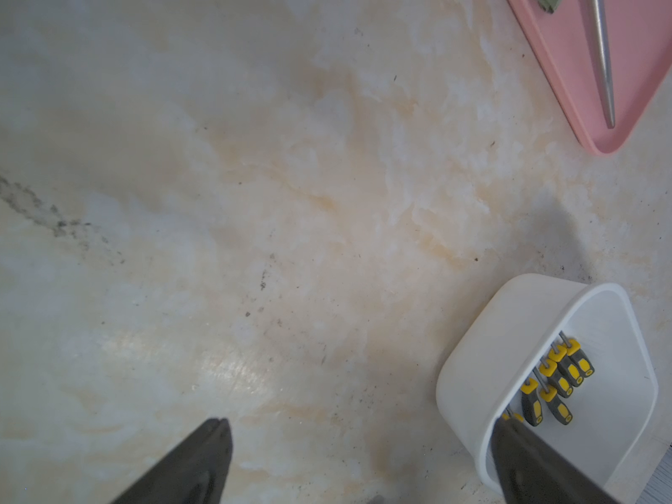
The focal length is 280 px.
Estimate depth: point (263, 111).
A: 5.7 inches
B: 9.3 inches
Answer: A
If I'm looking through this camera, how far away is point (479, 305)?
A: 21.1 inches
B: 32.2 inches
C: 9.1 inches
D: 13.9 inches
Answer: C
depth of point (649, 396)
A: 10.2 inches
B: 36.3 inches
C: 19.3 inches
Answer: A
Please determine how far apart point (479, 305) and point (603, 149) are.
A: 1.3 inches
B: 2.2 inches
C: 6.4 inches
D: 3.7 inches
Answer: C
